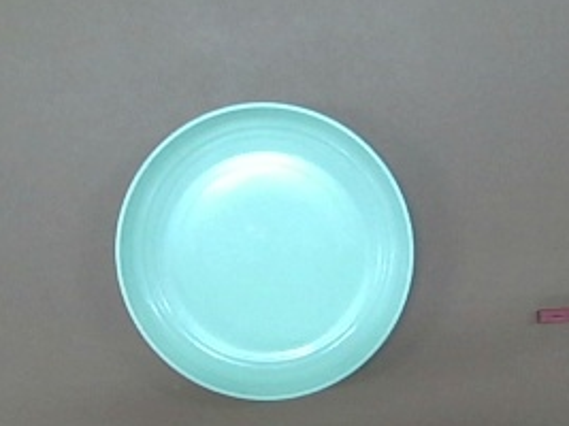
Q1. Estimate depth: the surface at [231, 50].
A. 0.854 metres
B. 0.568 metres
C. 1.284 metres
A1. B.

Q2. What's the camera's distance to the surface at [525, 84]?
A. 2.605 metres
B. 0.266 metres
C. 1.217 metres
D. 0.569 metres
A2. D.

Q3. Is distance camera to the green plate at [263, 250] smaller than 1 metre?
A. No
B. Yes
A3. B.

